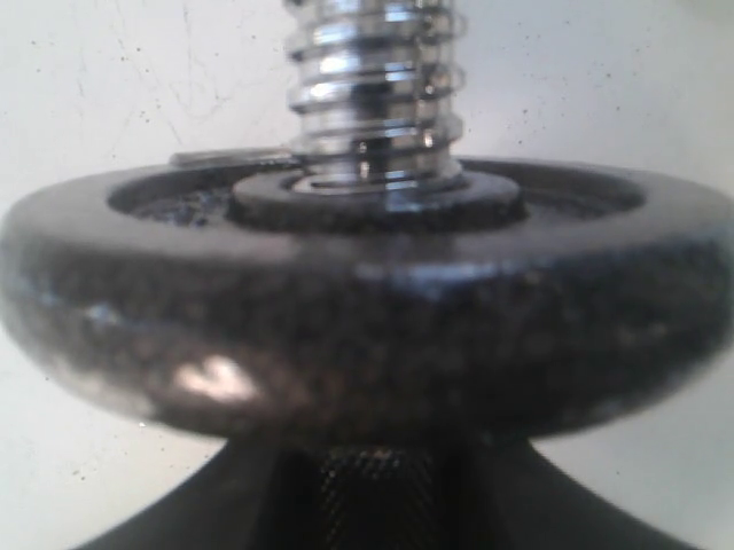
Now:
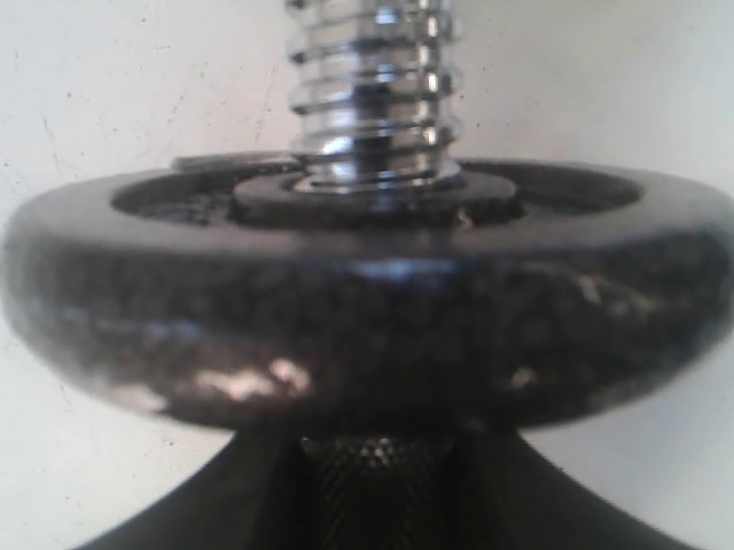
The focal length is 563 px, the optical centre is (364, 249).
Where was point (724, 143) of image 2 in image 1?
out of view
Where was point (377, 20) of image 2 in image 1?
moved
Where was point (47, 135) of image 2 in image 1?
[185, 27]
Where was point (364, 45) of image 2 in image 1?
moved
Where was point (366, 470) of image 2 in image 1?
moved
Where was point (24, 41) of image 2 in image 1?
out of view
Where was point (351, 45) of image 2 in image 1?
moved
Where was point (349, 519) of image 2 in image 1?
moved
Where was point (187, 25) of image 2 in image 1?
out of view
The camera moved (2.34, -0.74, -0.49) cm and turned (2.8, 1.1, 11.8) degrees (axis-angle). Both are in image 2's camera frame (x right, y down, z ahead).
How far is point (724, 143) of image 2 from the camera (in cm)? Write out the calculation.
Match in image 1: out of view, so can't triangulate
Depth by eye ≈ 16.8 cm
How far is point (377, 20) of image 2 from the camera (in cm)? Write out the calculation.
Match in image 1: it moved, so can't triangulate
Depth by eye ≈ 8.3 cm
